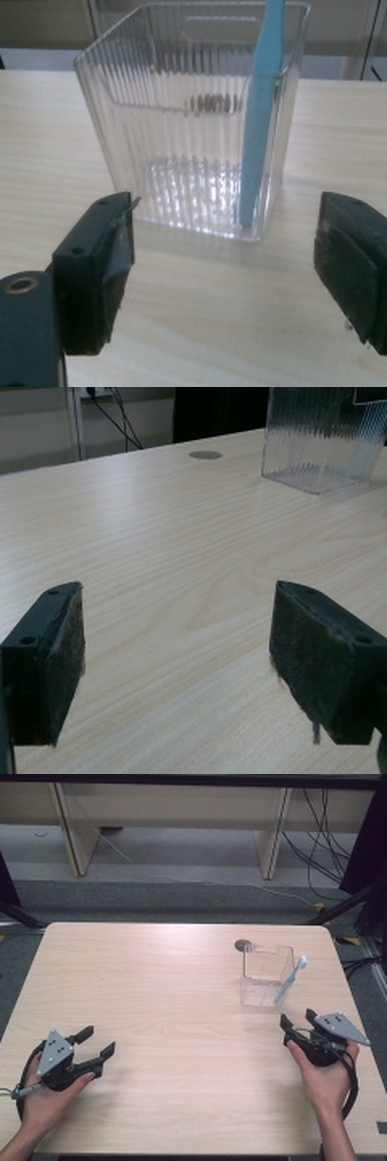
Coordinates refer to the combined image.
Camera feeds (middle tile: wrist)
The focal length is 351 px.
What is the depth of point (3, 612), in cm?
20.1
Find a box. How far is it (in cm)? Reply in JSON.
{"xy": [328, 436], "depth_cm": 32.5}
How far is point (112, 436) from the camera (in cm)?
162.4
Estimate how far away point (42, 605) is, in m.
0.09
